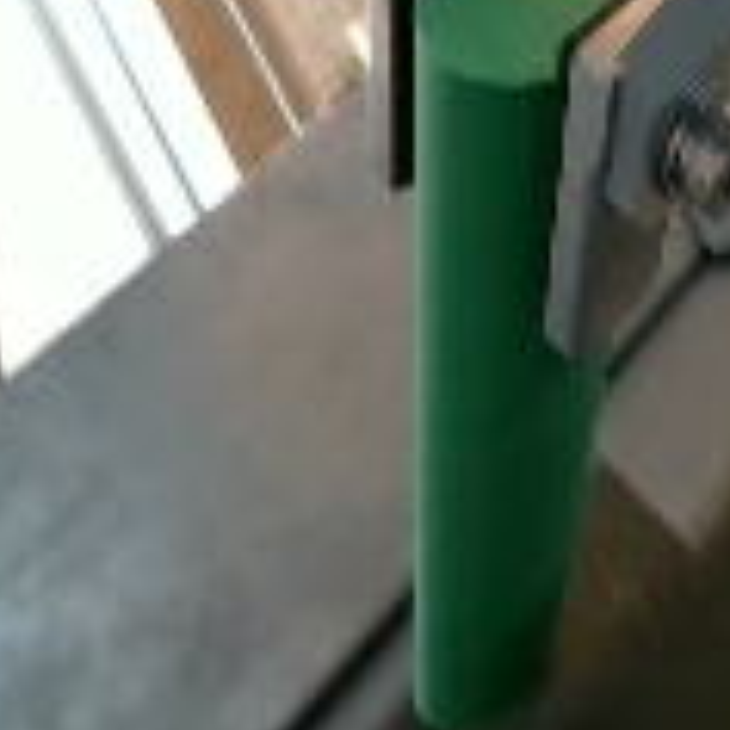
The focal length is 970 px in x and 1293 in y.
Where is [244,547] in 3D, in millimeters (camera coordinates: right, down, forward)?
(-49, 56, 401)

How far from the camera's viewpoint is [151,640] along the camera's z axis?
15.04 inches

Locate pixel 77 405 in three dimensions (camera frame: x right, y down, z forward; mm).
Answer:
(-129, 14, 450)

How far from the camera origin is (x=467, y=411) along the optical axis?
150mm

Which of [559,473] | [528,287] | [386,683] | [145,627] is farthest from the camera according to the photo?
[145,627]

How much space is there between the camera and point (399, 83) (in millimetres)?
139

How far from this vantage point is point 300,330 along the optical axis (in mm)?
461

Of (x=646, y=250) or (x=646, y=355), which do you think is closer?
(x=646, y=250)

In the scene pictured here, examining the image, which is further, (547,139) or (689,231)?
(689,231)

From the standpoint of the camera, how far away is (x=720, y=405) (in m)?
0.344

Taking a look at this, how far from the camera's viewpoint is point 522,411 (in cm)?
14.8

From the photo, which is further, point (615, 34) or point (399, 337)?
point (399, 337)

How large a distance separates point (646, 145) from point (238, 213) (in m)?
0.412

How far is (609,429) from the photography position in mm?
392

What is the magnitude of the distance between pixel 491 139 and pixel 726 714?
0.086 meters

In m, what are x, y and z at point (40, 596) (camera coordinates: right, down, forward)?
(-0.129, 0.070, 0.398)

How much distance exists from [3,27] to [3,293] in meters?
0.113

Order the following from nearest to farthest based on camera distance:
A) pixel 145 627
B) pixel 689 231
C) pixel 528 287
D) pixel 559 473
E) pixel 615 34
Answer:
pixel 615 34 → pixel 528 287 → pixel 559 473 → pixel 145 627 → pixel 689 231

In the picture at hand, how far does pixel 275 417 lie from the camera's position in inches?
17.11

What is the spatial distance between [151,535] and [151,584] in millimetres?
19

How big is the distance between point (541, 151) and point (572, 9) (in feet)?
0.050

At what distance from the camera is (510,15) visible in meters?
0.124

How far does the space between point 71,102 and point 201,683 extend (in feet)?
1.013
